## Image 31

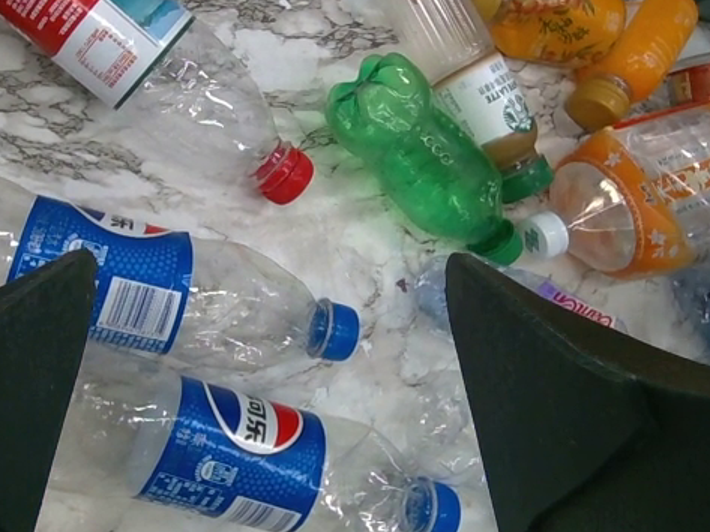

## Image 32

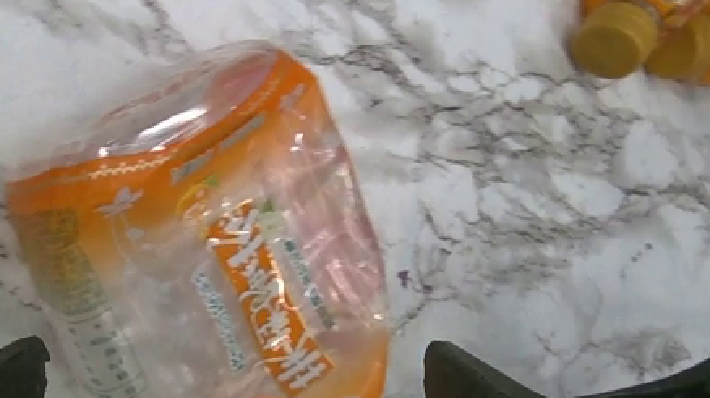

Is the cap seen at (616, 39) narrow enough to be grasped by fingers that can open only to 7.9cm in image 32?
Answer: Yep
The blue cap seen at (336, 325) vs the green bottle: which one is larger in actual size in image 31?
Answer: The green bottle
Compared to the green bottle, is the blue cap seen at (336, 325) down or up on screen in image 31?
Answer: Down
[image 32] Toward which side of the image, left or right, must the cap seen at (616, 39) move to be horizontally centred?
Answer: Left
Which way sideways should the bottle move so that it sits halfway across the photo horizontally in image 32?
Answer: Left
